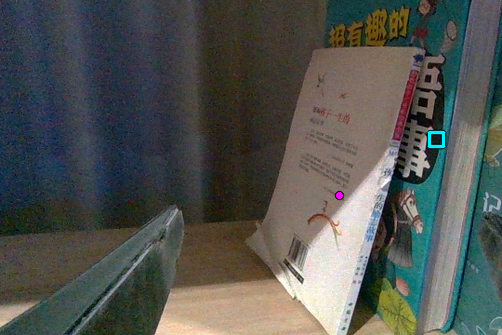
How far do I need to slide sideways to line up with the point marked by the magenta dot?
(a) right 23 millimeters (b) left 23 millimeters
a
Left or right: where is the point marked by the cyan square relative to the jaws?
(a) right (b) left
a
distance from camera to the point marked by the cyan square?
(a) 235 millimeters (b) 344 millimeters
a
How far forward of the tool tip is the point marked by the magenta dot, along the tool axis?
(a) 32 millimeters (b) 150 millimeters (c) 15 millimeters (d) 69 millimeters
b
